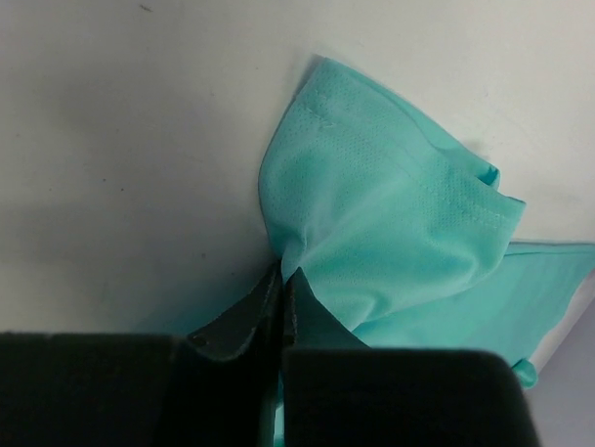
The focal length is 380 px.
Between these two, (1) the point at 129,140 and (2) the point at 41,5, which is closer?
(2) the point at 41,5

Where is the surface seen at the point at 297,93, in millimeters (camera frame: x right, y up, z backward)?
(0, 41, -121)

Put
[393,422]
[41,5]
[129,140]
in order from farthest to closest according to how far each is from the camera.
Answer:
[129,140] > [41,5] > [393,422]

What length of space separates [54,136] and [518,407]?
4.00 inches

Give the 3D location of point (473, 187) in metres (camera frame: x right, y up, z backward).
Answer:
(0.083, 0.017, -0.178)

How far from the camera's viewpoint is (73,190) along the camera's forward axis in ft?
0.318

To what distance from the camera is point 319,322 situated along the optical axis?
0.089 meters

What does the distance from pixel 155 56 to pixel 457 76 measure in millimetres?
124

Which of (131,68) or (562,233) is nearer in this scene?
(131,68)

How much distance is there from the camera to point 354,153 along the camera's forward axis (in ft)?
0.453

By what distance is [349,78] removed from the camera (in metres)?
0.125

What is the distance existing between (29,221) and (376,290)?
0.136m

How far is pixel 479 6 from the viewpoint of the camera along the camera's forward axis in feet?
0.486

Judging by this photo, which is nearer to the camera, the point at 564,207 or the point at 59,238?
the point at 59,238

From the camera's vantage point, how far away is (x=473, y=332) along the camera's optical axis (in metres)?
0.300

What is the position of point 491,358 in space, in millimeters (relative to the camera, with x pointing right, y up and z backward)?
(17, -12, -33)

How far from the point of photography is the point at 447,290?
0.671ft

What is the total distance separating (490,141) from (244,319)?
172 millimetres

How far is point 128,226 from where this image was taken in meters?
0.110

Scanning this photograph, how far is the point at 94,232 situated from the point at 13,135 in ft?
0.100

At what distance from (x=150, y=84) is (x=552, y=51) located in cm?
20.1

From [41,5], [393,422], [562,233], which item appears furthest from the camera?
[562,233]

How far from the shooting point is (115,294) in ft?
0.385
